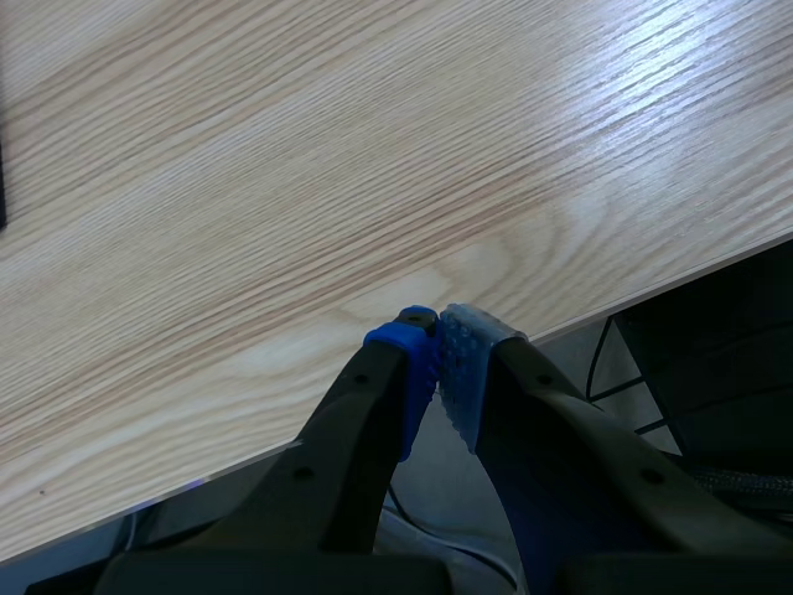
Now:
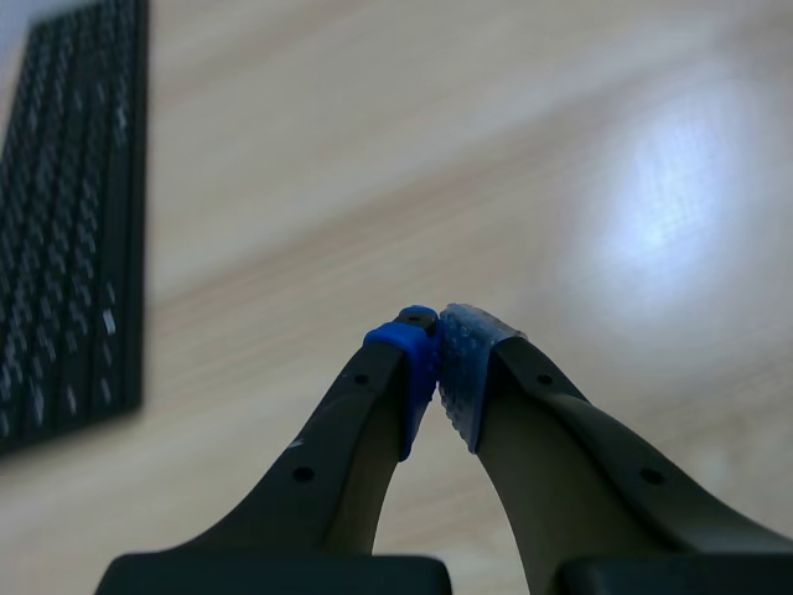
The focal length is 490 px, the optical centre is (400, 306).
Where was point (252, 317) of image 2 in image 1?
[103, 99]
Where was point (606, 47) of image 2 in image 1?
out of view
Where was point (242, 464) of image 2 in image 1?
[101, 254]
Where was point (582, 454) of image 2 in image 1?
on the gripper
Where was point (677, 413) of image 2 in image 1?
[550, 144]
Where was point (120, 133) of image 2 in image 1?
out of view
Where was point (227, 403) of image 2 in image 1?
[83, 194]
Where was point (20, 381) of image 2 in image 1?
out of view
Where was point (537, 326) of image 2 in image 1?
[405, 66]
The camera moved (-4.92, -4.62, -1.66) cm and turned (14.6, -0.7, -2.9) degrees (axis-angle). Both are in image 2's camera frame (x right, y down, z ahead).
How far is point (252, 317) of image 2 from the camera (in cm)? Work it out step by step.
Match in image 1: (103, 99)
Lens distortion: small
Without the rotation = (103, 99) rotated by (-14.6, 0.7, 2.9) degrees = (139, 222)
Disparity in x = 139 - 252 = -113 px
Pixels from centre = 139 - 400 = -261 px
Depth = (focal length · move right - pixels from centre · move ahead) / disparity = (490 · (-4.92) - (-261) · (-1.66)) / (-113) = (-2410.8 - 433.26) / (-113) = -2844.06 / (-113) = 25.2 cm
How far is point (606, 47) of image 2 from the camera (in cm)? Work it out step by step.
Match in image 1: out of view, so can't triangulate
Depth ≈ 25.3 cm
